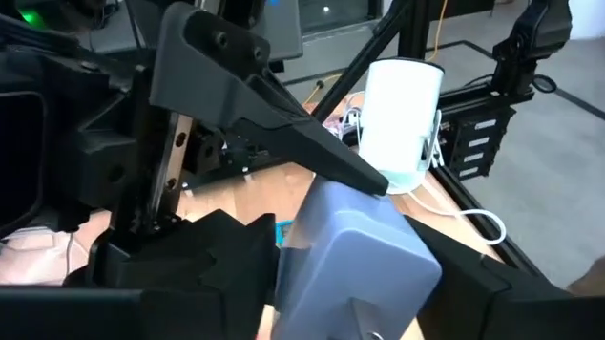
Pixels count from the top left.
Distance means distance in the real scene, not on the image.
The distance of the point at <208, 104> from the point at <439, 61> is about 110 inches.
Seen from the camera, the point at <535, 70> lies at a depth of 23 inches.
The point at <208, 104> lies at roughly 4 inches from the camera.
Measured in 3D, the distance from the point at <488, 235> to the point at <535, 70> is 15 inches.
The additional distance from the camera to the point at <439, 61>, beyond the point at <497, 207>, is 43 inches.
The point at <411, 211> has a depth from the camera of 18 inches.
